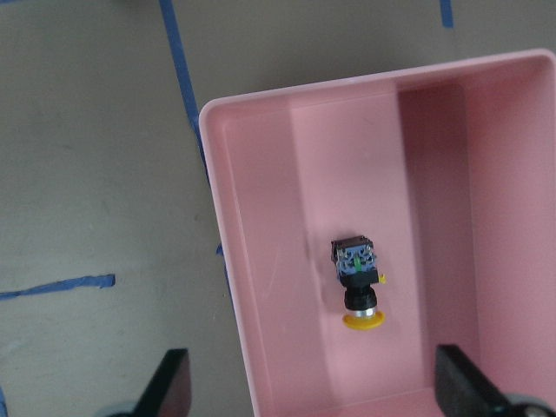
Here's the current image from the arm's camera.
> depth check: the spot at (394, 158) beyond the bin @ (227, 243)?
Yes
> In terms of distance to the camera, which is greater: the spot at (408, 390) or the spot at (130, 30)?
The spot at (408, 390)
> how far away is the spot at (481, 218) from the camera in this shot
37.9 cm
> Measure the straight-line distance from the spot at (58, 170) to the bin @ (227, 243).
18.0 cm
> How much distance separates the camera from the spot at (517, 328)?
35.9 cm
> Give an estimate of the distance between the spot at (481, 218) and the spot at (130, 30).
35.1 cm
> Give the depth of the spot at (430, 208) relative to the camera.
38.1 cm
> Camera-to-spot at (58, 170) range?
34.4 cm
